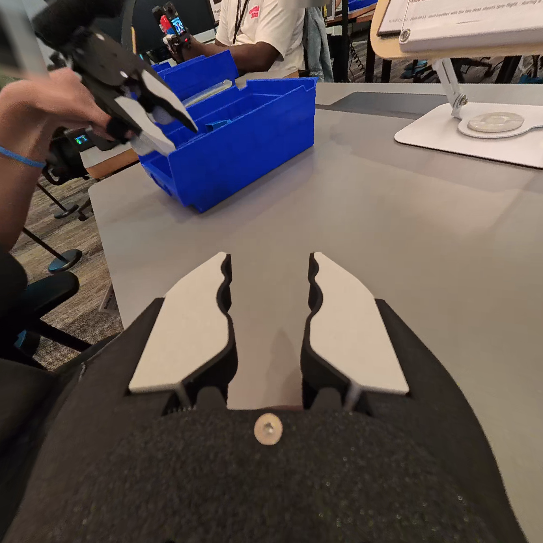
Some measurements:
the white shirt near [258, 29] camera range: 94.6 cm.
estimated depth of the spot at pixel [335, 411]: 5.2 cm.
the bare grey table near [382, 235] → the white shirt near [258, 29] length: 119.6 cm.
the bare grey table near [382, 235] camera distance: 25.9 cm.
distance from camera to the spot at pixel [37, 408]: 24.8 cm.
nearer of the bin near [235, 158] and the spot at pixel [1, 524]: The spot at pixel [1, 524].
